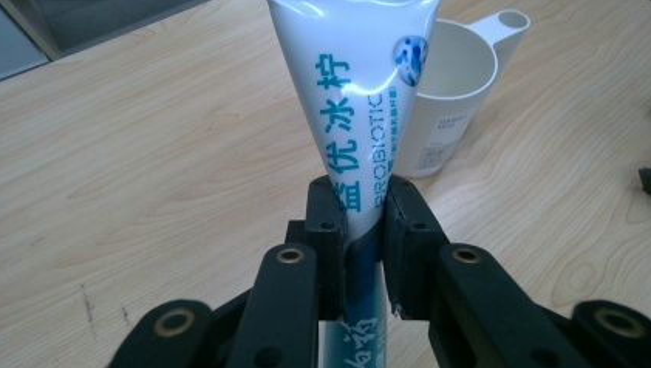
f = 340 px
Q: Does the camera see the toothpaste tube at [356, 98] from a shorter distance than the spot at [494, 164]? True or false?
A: true
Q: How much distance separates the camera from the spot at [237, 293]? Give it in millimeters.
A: 231 mm
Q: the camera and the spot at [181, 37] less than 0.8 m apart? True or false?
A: true
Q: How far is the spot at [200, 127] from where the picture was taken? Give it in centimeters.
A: 30.7 cm
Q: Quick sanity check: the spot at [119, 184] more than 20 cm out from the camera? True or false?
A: true
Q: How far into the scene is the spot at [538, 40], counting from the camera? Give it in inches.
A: 14.3 in
